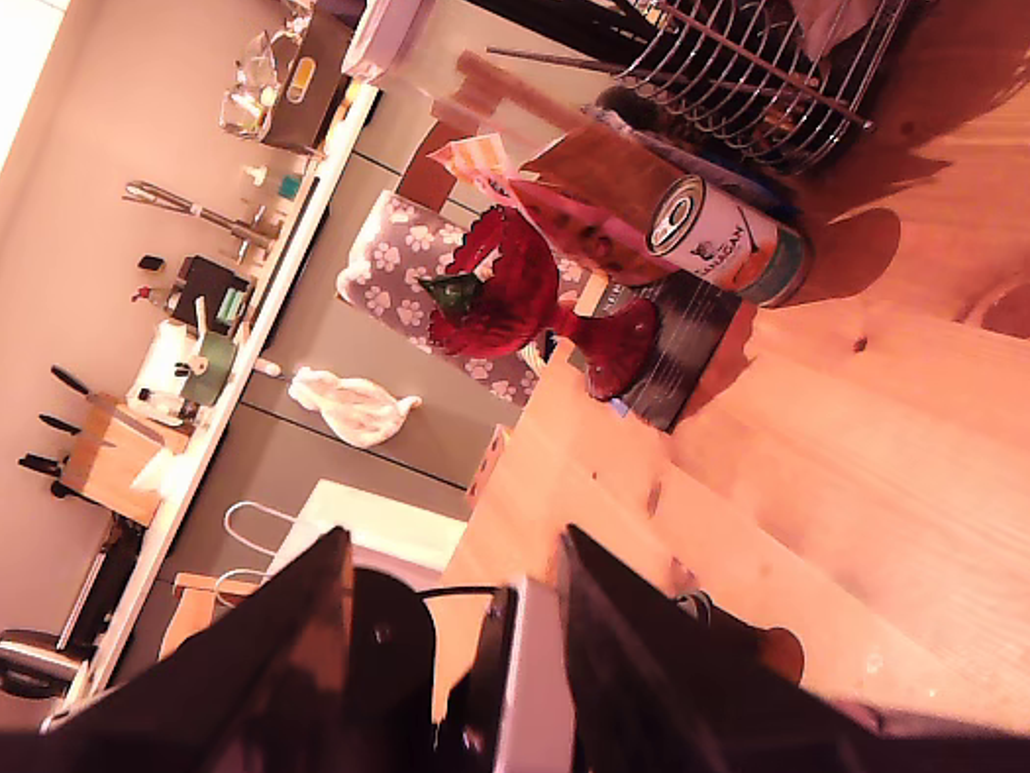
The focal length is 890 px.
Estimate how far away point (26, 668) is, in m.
2.272
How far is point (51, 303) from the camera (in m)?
2.260
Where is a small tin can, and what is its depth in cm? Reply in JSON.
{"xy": [705, 230], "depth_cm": 53.6}
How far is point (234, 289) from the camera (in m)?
2.301
